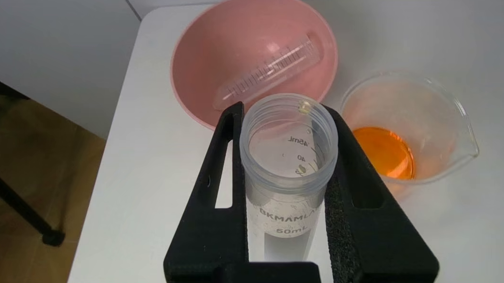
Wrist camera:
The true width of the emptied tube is 3 centimeters.
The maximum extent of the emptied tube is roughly 12 centimeters.
